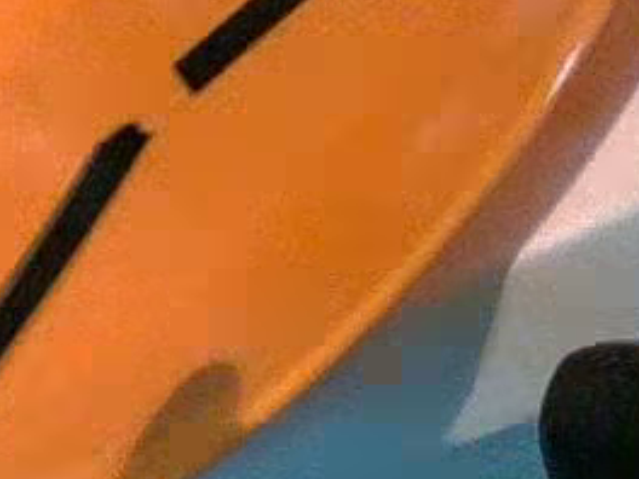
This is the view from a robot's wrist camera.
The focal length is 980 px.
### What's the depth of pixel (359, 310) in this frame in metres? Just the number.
0.12

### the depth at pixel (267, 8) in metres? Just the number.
0.19

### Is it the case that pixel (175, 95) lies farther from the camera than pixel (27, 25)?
no

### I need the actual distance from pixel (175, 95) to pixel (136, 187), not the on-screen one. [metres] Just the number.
0.03

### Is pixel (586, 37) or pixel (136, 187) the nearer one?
pixel (586, 37)

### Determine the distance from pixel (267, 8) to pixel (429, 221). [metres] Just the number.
0.08

